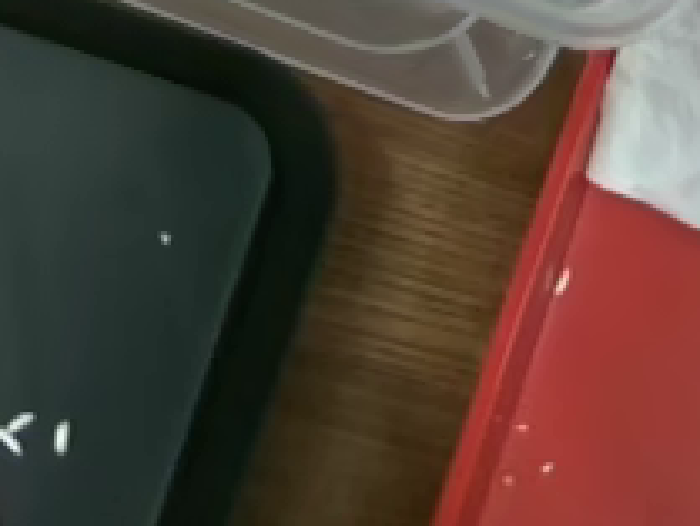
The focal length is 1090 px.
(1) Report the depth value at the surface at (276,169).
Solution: 0.247 m.
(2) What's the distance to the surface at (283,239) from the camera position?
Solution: 0.246 m.
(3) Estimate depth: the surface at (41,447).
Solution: 0.252 m.
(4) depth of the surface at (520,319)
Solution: 0.254 m.
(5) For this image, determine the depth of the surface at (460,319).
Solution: 0.263 m.
